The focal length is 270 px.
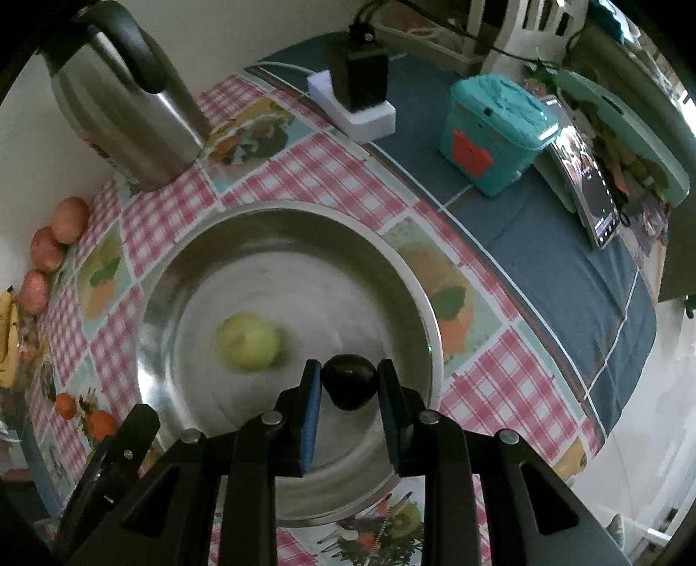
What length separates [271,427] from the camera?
71mm

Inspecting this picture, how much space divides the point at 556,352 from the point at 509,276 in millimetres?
78

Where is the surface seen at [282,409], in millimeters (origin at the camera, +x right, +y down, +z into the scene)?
(-22, 37, 83)

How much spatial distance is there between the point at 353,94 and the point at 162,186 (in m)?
0.23

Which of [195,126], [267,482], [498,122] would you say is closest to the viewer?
[267,482]

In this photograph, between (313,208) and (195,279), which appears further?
(195,279)

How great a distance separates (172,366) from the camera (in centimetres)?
18.6

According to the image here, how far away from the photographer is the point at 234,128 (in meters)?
0.24

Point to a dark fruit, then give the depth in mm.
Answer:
(349, 385), 115 mm

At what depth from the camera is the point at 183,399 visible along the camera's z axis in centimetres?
18.3

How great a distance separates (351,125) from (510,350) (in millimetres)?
232

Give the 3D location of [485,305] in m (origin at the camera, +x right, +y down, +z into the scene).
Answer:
(0.105, 0.005, 0.183)

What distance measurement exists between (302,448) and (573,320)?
240 millimetres

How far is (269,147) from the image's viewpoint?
23.0 cm

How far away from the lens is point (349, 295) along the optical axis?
191mm

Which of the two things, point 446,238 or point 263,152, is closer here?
point 446,238

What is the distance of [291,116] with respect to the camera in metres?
0.24

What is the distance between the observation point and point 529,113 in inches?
4.95
